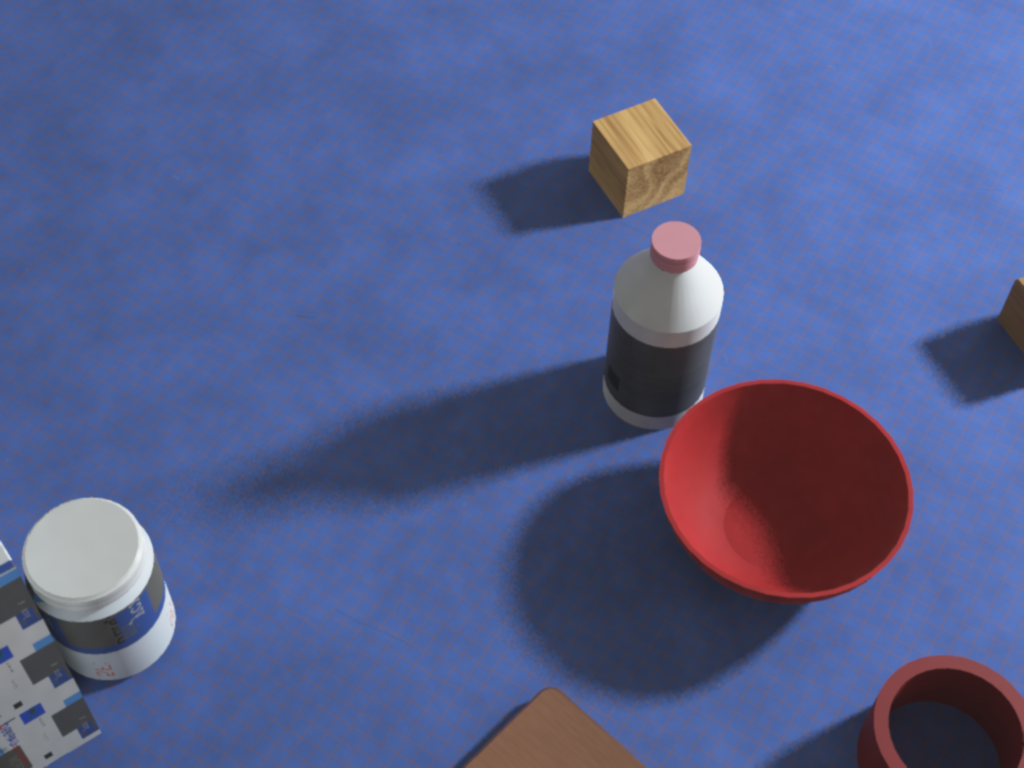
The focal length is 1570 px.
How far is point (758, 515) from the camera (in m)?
1.015
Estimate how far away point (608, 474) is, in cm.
103.6
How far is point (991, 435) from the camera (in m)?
1.058
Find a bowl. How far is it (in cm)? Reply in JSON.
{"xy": [785, 491], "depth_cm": 102.6}
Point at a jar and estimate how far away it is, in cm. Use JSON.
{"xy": [99, 588], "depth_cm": 86.6}
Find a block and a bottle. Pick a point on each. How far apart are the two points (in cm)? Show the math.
Block: at (639, 157), depth ≈ 112.6 cm
Bottle: at (661, 329), depth ≈ 96.6 cm
Difference in the image plane ≈ 12.9 cm
Depth difference = 112.6 − 96.6 = 16.0 cm
Total distance = √(difference in the image plane² + depth difference²) = √(12.9² + 16.0²) = 20.6 cm
